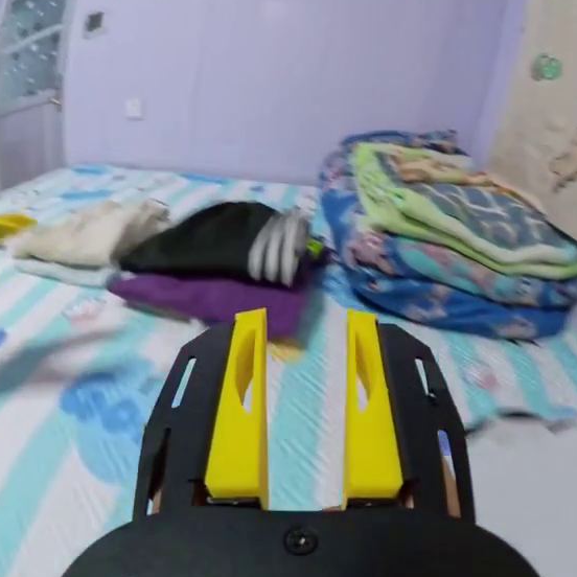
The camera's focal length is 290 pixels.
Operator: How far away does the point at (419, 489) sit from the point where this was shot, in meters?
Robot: I'd estimate 0.052 meters.
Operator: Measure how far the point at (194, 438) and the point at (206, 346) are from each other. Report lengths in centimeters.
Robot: It comes to 3.5 centimeters.
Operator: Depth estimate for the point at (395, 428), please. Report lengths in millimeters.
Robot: It's roughly 67 millimeters from the lens.
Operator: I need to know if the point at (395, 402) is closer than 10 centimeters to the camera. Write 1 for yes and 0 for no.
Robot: 1
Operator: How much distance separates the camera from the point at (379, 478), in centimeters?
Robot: Roughly 5.6 centimeters from the viewpoint.
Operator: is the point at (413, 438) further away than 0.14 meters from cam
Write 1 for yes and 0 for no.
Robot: 0
